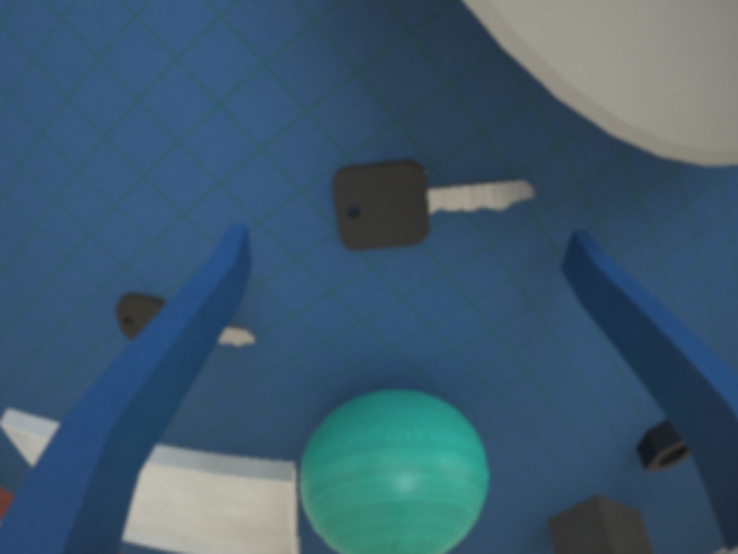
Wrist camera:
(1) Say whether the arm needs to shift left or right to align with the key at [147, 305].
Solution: Left.
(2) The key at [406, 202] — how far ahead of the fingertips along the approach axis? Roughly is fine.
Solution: About 1 cm.
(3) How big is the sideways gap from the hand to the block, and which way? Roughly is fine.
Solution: 14 cm to the right.
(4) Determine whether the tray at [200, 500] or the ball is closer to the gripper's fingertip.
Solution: The ball.
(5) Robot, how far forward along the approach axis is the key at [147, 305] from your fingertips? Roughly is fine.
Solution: About 1 cm.
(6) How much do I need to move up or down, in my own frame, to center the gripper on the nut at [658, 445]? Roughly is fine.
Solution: 13 cm down.
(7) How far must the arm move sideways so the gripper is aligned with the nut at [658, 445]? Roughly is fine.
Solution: 15 cm to the right.
